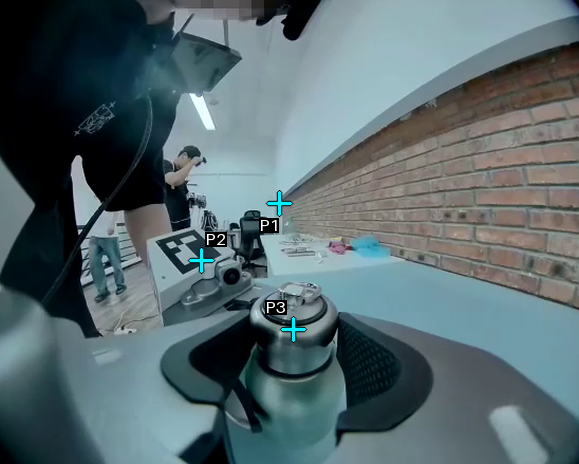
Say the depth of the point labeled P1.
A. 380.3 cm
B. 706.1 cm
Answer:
A
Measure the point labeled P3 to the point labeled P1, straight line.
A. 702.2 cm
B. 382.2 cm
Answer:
B
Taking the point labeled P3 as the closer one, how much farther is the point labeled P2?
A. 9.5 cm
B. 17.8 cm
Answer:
A
